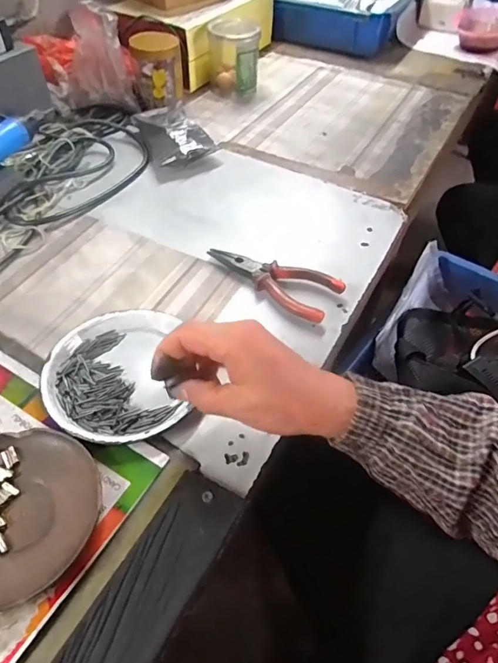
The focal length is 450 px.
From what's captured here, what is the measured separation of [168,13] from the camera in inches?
28.91

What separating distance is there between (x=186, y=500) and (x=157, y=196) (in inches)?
15.48

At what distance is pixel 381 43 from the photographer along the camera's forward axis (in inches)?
35.39

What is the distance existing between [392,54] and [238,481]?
936 millimetres

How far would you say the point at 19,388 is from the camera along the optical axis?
0.38 m

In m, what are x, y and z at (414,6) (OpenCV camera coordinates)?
(0.364, -0.716, 0.997)

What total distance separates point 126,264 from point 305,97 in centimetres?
52.6

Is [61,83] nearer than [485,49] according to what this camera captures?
Yes

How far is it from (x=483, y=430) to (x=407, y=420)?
6.1 cm

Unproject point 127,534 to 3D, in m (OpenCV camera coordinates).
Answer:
(-0.082, 0.137, 0.306)

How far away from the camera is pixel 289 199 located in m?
0.58

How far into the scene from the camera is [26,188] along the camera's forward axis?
548 millimetres

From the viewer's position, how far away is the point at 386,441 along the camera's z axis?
0.29 meters

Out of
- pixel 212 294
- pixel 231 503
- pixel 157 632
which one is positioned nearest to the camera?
pixel 157 632

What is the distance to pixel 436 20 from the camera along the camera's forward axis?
3.449ft

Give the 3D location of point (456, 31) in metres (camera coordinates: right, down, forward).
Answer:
(0.441, -0.640, 0.965)

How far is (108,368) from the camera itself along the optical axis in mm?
390

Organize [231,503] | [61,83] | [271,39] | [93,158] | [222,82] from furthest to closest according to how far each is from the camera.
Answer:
[271,39] → [222,82] → [61,83] → [93,158] → [231,503]

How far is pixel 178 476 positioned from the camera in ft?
1.08

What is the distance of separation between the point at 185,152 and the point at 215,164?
44 millimetres

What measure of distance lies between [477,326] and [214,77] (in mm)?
584
